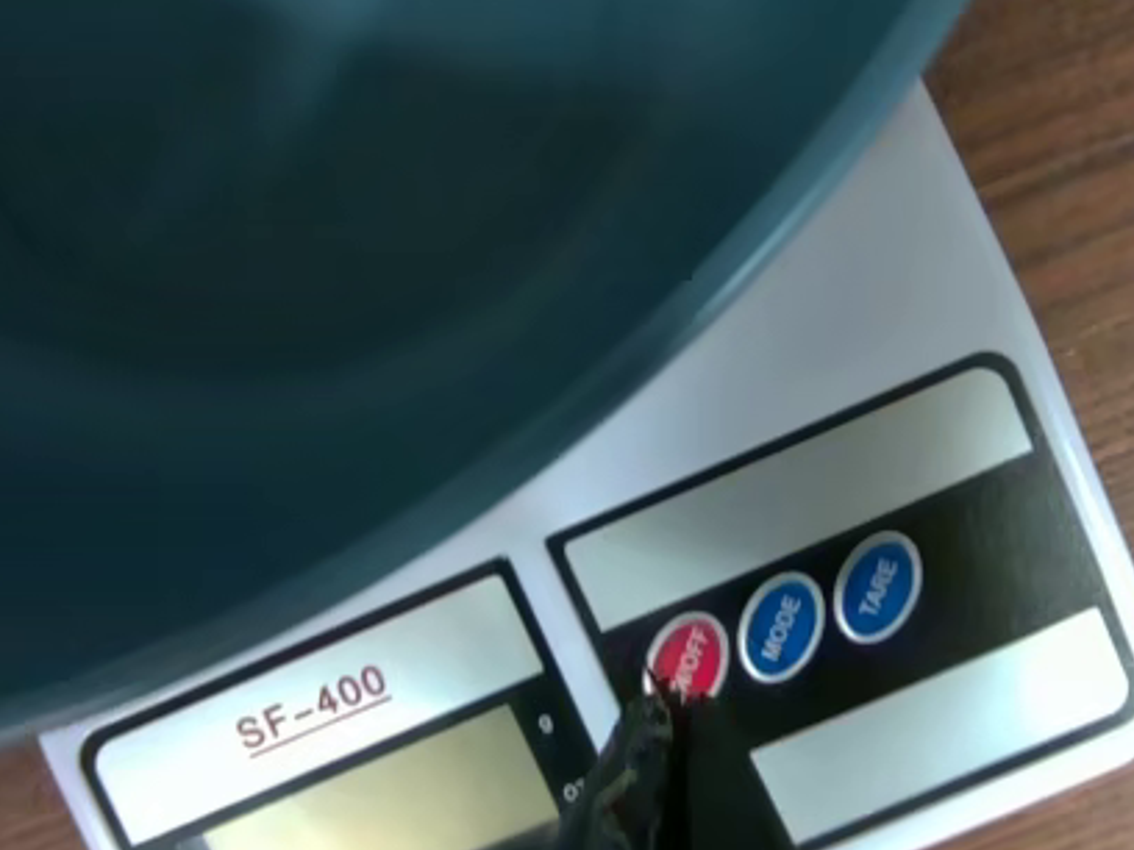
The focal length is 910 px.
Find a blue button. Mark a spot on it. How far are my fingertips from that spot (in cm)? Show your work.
Where the fingertips would meet: pixel (684, 745), depth ≈ 9.5 cm
Blue button: pixel (879, 573), depth ≈ 12.4 cm
Forward = object depth - fingertip depth = 12.4 - 9.5 = 2.9 cm
Right of the fingertips ≈ 2.7 cm
Down from the fingertips ≈ -1.4 cm
Distance = √(forward² + right² + down²) = √(2.9² + 2.7² + (-1.4)²) = 4.2 cm
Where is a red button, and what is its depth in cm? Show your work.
Location: (687, 651)
Opposite edges: (648, 654), (726, 654)
Span in the image = 726 - 648 = 78 px
Physical span ≈ 1.1 cm
Depth = focal length × physical span / span in the image = 910 × 1.1 / 78 = 12.8 cm
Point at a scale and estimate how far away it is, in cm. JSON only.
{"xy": [818, 537], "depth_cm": 12.4}
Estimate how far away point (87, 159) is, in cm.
11.6
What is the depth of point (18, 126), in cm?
11.6
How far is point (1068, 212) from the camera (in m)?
0.145
